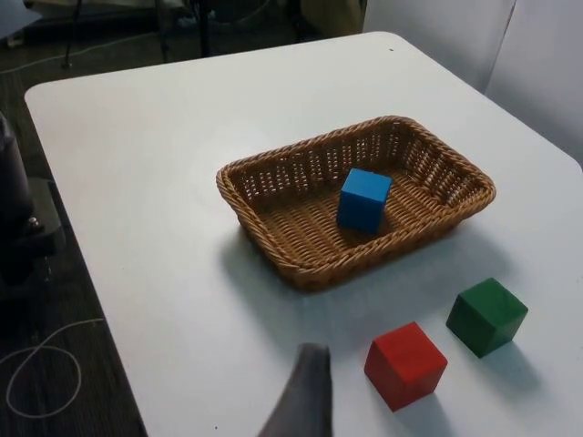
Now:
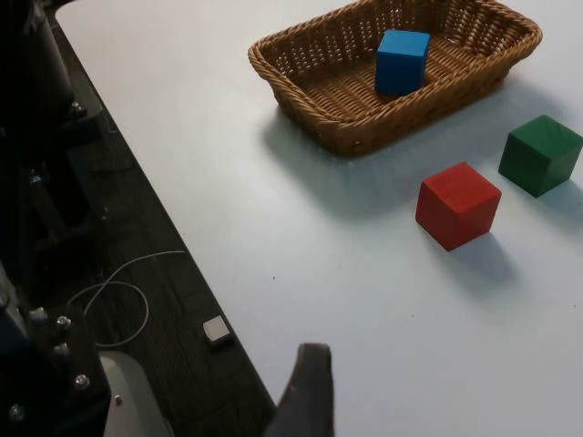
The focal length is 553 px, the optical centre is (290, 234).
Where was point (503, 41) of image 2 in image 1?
[459, 189]
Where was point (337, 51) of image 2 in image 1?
[303, 177]
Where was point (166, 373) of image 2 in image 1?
out of view
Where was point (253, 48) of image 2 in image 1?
[222, 172]
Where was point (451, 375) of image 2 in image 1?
out of view
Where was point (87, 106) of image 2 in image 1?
[45, 220]
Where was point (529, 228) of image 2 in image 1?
[471, 392]
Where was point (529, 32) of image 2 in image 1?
[484, 188]
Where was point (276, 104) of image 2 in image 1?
[239, 224]
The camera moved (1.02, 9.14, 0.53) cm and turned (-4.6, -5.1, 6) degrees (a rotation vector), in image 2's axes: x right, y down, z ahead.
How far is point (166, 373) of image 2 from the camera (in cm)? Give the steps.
Same point in image 1: out of view, so can't triangulate
Estimated depth ~ 123.1 cm
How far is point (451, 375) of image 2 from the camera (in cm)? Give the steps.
Same point in image 1: out of view, so can't triangulate
Estimated depth ~ 41.9 cm
